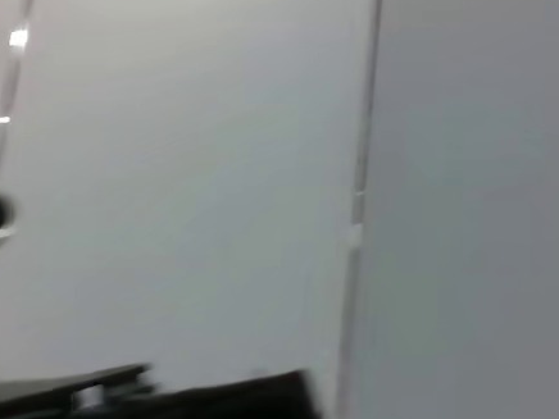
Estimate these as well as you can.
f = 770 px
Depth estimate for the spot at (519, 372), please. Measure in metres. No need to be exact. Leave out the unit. 0.61
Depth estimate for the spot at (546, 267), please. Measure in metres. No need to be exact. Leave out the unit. 0.62
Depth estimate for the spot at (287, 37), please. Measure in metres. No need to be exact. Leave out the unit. 0.83
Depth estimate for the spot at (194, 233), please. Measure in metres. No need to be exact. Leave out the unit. 0.75
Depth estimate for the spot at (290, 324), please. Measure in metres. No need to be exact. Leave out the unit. 0.78
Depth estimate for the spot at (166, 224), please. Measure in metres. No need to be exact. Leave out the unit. 0.73
